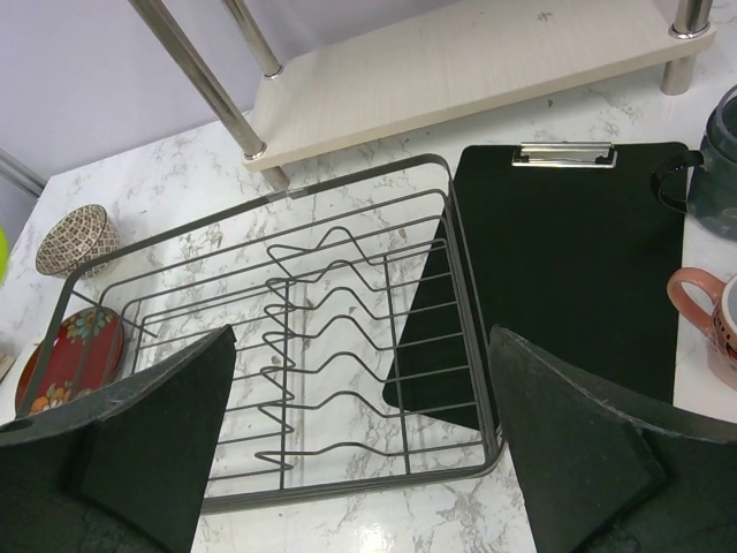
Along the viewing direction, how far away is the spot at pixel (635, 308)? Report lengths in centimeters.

36.3 cm

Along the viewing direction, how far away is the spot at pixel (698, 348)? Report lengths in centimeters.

33.4 cm

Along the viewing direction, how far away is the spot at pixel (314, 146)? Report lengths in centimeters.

51.9 cm

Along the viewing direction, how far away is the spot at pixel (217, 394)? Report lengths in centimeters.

13.2 cm

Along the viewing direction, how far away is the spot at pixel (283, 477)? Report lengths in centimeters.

39.2 cm

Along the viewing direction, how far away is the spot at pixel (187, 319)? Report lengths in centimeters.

53.5 cm

